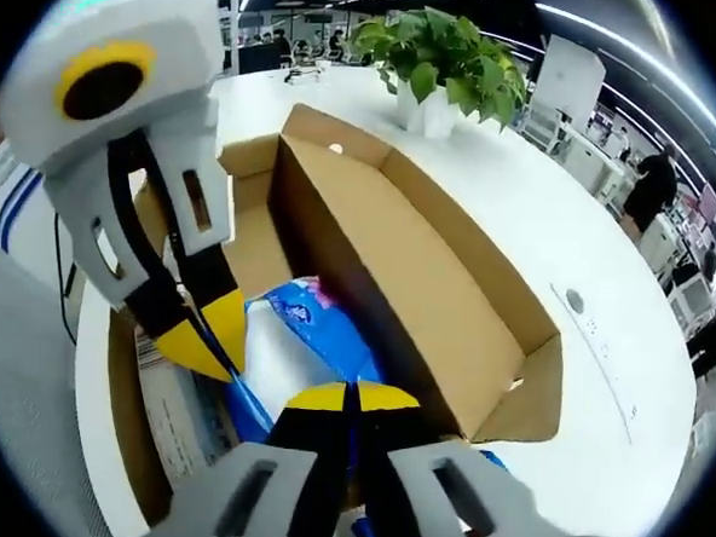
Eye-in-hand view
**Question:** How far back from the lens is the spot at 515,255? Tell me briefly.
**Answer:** The distance between the lens and the spot at 515,255 is 28.7 cm.

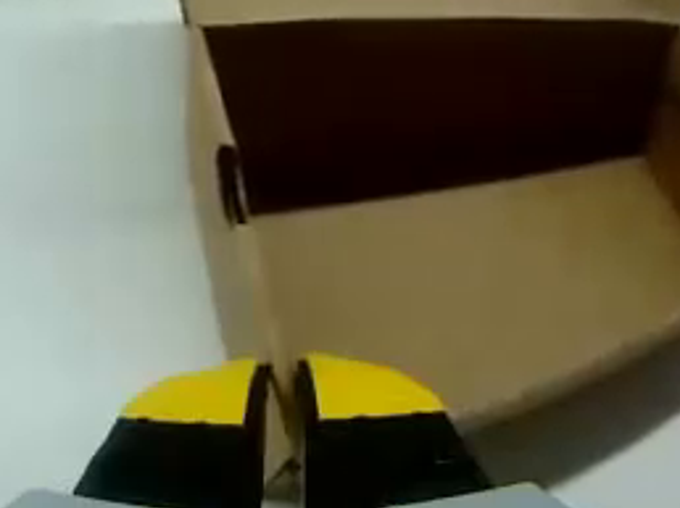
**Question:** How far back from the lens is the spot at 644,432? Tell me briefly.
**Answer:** The distance between the lens and the spot at 644,432 is 22.8 cm.

